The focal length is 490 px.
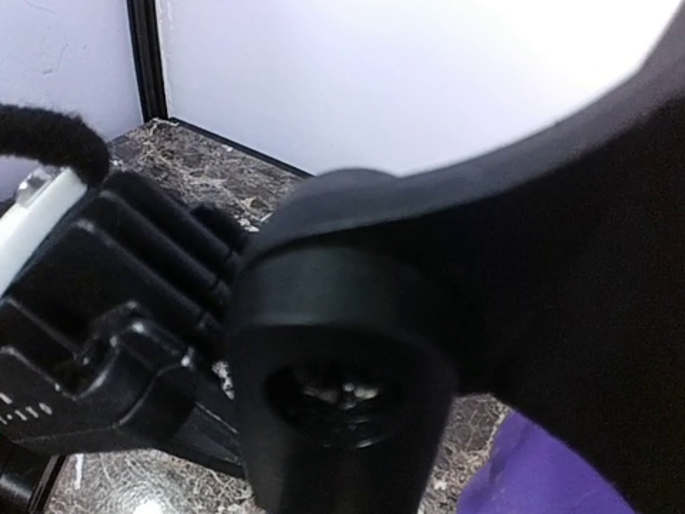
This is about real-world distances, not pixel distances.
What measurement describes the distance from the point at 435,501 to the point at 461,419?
68 mm

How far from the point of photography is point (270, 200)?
514mm

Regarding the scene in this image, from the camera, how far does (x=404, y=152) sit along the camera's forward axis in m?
0.492

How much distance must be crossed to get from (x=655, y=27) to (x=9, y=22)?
25.85 inches

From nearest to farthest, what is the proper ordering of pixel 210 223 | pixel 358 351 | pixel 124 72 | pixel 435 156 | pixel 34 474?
pixel 358 351, pixel 210 223, pixel 34 474, pixel 435 156, pixel 124 72

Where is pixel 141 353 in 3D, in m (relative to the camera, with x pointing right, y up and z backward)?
(-0.021, -0.010, -0.048)

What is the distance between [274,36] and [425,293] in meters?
0.530

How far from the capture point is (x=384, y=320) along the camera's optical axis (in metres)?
0.043

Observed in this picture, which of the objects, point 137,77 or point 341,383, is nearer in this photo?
point 341,383

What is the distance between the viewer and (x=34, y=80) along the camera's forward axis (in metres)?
0.505

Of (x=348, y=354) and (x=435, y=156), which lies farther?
(x=435, y=156)

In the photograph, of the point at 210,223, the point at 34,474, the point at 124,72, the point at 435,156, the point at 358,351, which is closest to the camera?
the point at 358,351

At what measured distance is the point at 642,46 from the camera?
306 mm

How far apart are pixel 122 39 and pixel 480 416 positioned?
2.100 feet

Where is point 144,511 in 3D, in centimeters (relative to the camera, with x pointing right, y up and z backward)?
(-12.6, -16.3, -26.7)

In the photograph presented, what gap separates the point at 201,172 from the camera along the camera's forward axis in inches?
21.59

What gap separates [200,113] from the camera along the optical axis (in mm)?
650

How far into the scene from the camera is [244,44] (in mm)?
537

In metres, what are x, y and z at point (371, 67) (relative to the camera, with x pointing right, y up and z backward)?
(0.029, 0.187, -0.461)

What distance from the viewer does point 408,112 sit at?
465mm

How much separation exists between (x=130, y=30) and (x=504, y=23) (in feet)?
1.663

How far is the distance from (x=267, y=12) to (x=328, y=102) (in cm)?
12.5
